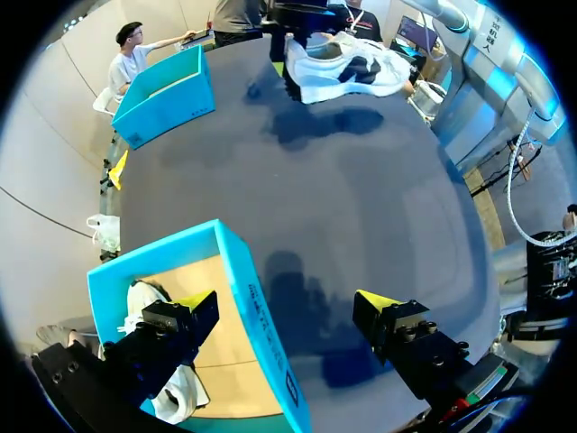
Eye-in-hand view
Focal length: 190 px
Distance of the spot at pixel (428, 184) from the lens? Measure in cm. 38.2 centimetres
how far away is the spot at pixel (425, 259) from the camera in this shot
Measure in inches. 12.9 inches
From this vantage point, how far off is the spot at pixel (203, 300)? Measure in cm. 8.7 centimetres
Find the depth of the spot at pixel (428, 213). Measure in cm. 35.9 centimetres
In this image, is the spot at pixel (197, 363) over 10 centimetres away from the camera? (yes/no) Yes
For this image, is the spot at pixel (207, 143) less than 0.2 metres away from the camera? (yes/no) No
